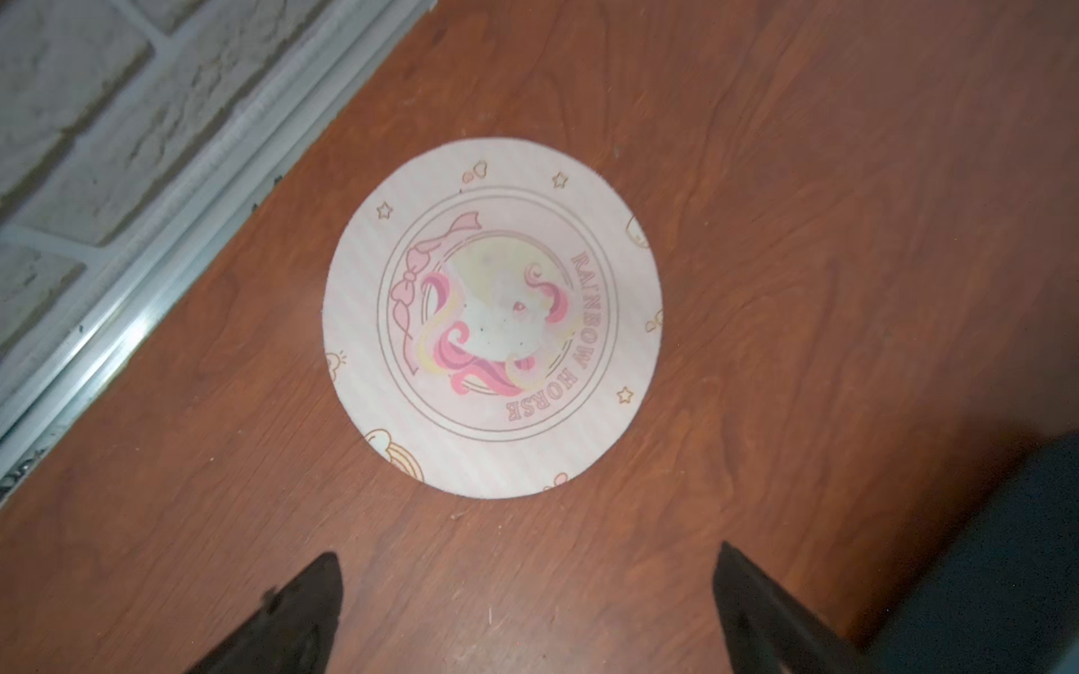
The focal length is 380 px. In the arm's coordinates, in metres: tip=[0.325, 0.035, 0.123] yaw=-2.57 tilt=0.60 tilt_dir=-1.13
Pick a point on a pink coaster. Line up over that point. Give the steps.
Pink coaster: pixel (492, 307)
Going straight down, the gripper lands at: (515, 475)
Error right in the picture ≈ -0.012 m
Error up in the picture ≈ 0.083 m
Picture right, in the arm's axes = (cos(yaw), sin(yaw)) = (cos(-2.57), sin(-2.57)) = (-0.841, -0.541)
Picture up, in the arm's axes = (-sin(yaw), cos(yaw)) = (0.541, -0.841)
Move = error right × picture right + error up × picture up = -0.012 × (-0.841, -0.541) + 0.083 × (0.541, -0.841) = (0.055, -0.063) m
Target = tip + move = (0.325, 0.035) + (0.055, -0.063) = (0.380, -0.028) m
Distance to move = √(0.055² + (-0.063)²) = 0.084 m
Lined up before moving (within 0.02 m)? 0.084 ≥ 0.02, so no
